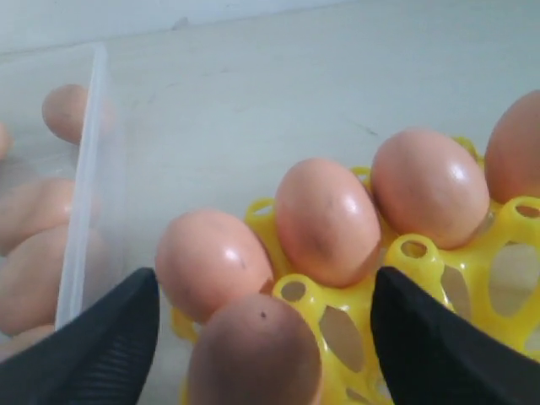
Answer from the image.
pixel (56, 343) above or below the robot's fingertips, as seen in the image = below
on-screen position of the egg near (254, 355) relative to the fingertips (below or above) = below
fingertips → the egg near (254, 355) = 23 millimeters
